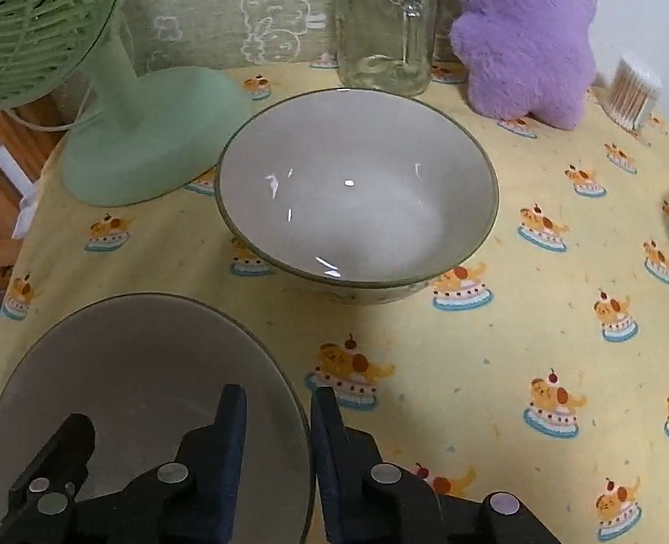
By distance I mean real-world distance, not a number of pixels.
(1) Judging from the image, how far is the point at (419, 98) from the point at (374, 299)?
Solution: approx. 23 cm
(2) Would the point at (419, 98) be farther from the viewpoint than the point at (11, 28)?
Solution: yes
(3) Tell me the distance between the point at (11, 28) and the point at (357, 21).
Solution: approx. 23 cm
(4) Identify whichever of the point at (463, 333) and the point at (58, 180) lies farther from the camera.
Solution: the point at (58, 180)
(5) please estimate depth for the point at (357, 21)
Solution: approx. 25 cm
(6) Say whether the point at (374, 299) is located less than 24 cm from the camera that shot this.
Solution: yes
